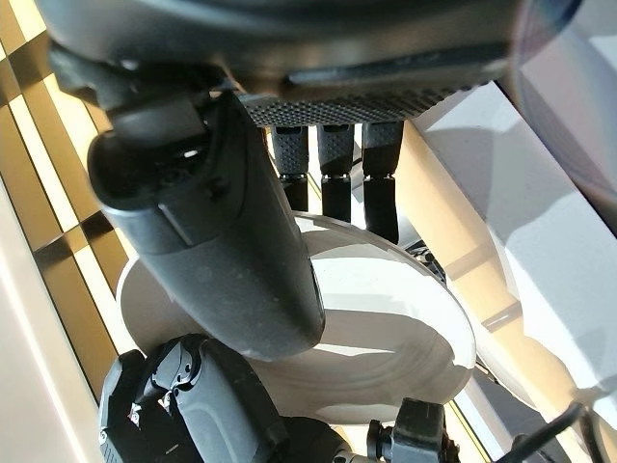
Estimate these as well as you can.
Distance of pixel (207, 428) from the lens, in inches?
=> 5.1 inches
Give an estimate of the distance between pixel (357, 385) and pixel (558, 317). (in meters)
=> 0.117 meters
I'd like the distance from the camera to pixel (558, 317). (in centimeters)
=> 12.0 centimeters
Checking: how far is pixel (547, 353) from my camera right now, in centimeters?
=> 14.0 centimeters
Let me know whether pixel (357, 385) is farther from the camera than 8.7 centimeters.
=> Yes
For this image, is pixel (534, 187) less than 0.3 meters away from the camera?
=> Yes
